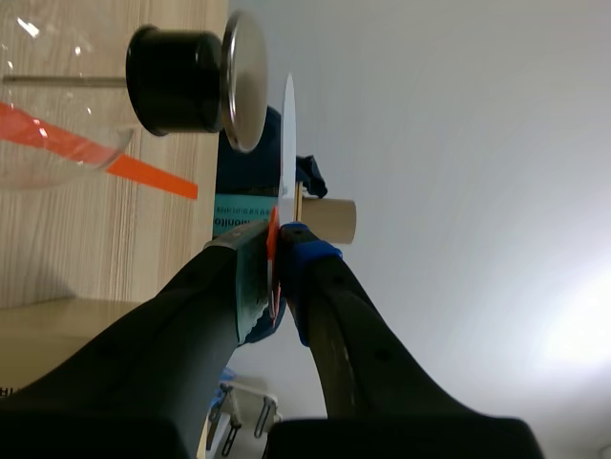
<question>Answer this for the image: pixel (448, 385) closer to the camera than the metal cap @ (243, 80)?</question>
<answer>No</answer>
<question>distance camera pixel (470, 273)
In centimeters, please.</question>
<answer>As far as I can tell, pixel (470, 273) is 130.4cm from the camera.</answer>
<question>What is the distance between the camera and pixel (507, 187) in centimeters?</question>
<answer>Measured from the camera, pixel (507, 187) is 107.7cm away.</answer>
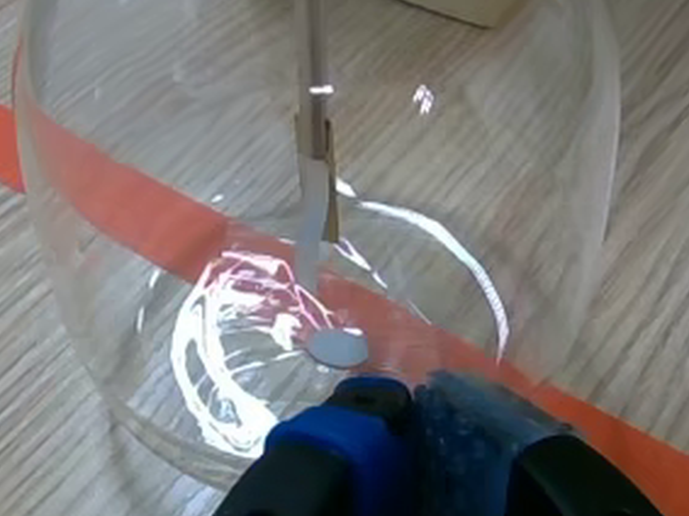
<question>Answer this for the image: pixel (685, 198) closer to the camera than pixel (25, 18)?</question>
<answer>Yes</answer>
<question>distance camera pixel (18, 378)
In centimeters, please.</question>
<answer>As far as I can tell, pixel (18, 378) is 19.0cm from the camera.</answer>
<question>What is the distance between the camera and pixel (566, 288) in centimeters?</question>
<answer>Measured from the camera, pixel (566, 288) is 20.0cm away.</answer>
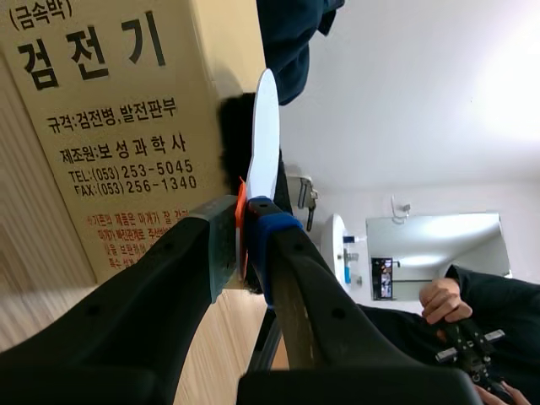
<question>Answer this for the image: pixel (82, 42) closer to the camera than pixel (450, 40)?</question>
<answer>Yes</answer>
<question>distance camera the cardboard box @ (110, 126)
In centimeters, please.</question>
<answer>As far as I can tell, the cardboard box @ (110, 126) is 15.2cm from the camera.</answer>
<question>What is the distance between the camera and pixel (98, 34) in centimeters?</question>
<answer>Measured from the camera, pixel (98, 34) is 13.6cm away.</answer>
